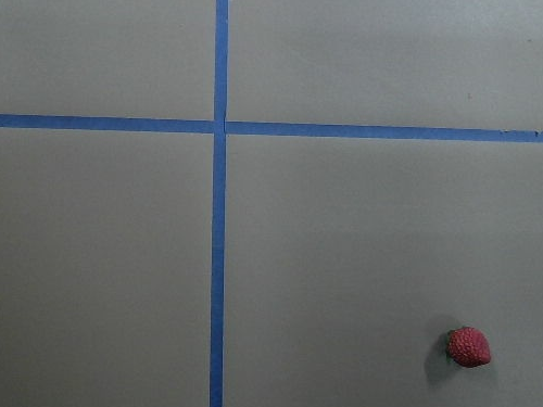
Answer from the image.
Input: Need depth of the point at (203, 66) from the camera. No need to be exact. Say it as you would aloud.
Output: Thirty-nine centimetres.
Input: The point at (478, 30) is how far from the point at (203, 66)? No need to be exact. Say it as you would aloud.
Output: Twenty-three centimetres.
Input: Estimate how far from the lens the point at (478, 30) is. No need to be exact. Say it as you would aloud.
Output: Forty-two centimetres.
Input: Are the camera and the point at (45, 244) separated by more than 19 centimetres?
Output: Yep.
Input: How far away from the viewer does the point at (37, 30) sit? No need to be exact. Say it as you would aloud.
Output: Thirty-eight centimetres.
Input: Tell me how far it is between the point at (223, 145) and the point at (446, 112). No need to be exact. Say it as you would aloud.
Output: Nineteen centimetres.
